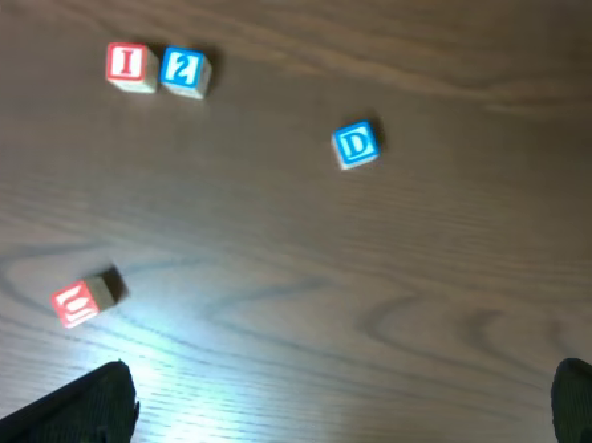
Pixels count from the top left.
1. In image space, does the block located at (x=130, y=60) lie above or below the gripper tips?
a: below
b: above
b
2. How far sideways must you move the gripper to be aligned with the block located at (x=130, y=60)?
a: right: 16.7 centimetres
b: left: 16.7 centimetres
b
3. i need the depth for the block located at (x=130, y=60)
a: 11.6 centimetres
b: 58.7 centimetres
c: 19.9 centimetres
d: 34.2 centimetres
d
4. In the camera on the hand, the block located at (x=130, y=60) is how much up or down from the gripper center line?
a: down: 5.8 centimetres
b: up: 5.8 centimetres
b
